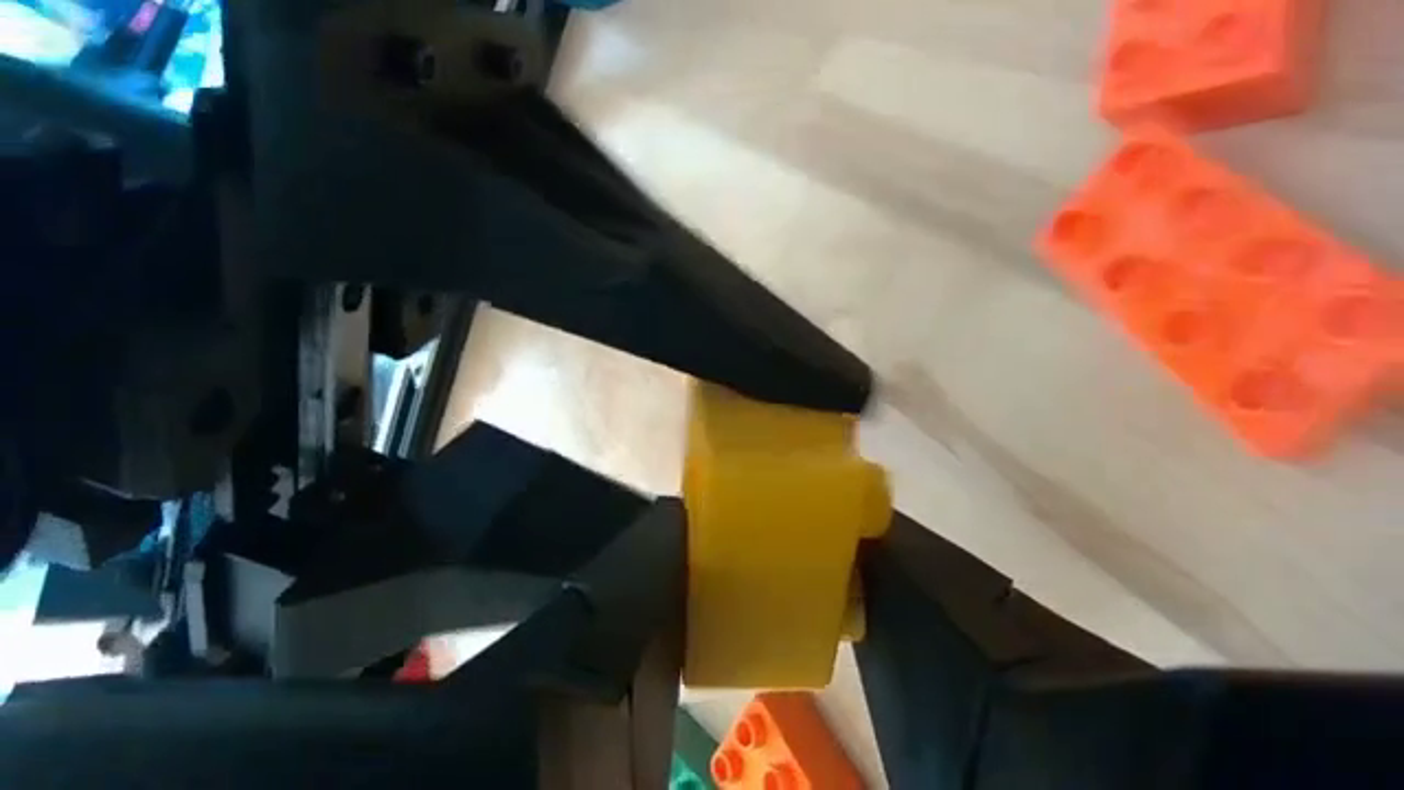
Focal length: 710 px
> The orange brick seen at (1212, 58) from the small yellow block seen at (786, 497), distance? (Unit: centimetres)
Around 12.2 centimetres.
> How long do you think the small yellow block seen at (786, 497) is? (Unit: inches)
Around 1.4 inches.
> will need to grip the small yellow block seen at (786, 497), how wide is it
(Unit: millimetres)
Around 21 millimetres.
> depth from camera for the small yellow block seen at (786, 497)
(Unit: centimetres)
Around 8.4 centimetres.
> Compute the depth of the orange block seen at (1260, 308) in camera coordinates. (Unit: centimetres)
Around 11.9 centimetres.
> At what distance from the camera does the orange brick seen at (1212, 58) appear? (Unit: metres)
Around 0.131 metres.
